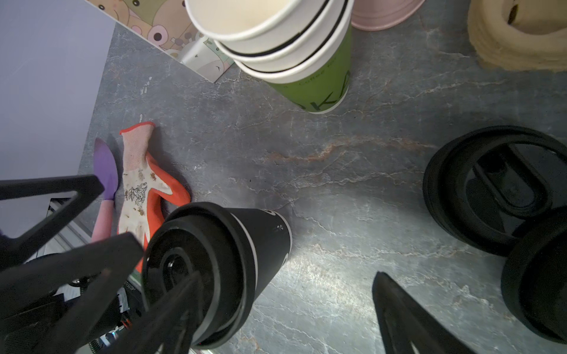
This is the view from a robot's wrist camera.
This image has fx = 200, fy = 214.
To guard the black paper cup at (233, 245) against a sideways collision with the pink cup at (376, 15), on which side of the black paper cup at (233, 245) should a bumper go, left or right?
Right
When listing objects in order starting from the image's left edge, does the pink cup at (376, 15) come before or after the gripper?
After
With the picture turned half a revolution, where would the gripper lie relative to the glove at (150, 185), right or left?
Left
Sorting objects by depth in ascending order, with depth measured from the camera, which comes last, the glove at (150, 185) or the pink cup at (376, 15)?
The glove
